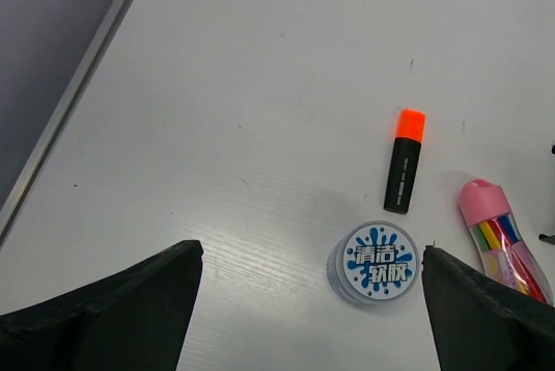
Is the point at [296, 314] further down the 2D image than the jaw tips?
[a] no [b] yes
b
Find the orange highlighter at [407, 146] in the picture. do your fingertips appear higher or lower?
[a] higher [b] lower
b
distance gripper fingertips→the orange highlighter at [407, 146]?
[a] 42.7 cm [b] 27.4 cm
b
